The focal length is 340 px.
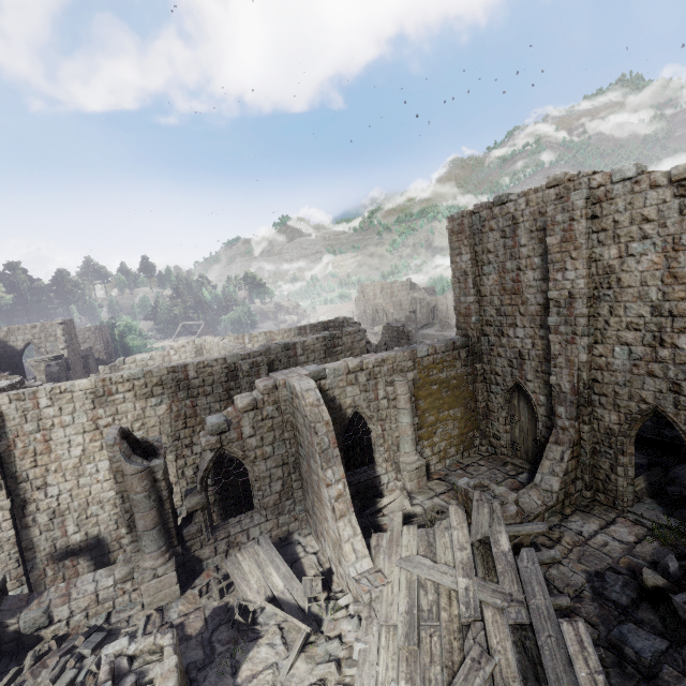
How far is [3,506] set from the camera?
11.8 metres

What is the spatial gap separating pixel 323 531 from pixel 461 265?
13.0 m

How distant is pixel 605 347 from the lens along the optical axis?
471 inches

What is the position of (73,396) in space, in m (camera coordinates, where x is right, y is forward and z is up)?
(-10.14, 12.91, -2.00)

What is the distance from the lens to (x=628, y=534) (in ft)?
36.8

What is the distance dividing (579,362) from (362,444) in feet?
36.5

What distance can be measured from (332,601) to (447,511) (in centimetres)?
504

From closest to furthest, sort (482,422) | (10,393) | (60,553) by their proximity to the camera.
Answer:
(10,393)
(60,553)
(482,422)

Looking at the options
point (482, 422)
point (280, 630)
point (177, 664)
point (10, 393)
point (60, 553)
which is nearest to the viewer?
point (177, 664)

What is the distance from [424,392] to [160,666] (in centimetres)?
1228

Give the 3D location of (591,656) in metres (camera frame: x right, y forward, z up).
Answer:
(4.72, 6.53, -5.97)

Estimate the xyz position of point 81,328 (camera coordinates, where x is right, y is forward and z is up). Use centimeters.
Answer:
(-2849, 3744, 158)

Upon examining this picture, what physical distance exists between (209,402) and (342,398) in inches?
240

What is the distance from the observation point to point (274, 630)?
938 cm

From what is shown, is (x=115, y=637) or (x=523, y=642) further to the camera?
(x=115, y=637)

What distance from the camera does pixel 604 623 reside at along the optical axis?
8523mm

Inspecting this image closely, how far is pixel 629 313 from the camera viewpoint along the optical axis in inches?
439

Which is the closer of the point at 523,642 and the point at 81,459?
the point at 523,642

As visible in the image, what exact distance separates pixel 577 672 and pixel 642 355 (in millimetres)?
9071

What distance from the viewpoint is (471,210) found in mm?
15883

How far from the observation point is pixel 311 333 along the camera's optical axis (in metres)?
28.0

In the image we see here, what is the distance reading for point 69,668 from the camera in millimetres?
8609

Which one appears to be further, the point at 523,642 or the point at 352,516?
the point at 352,516
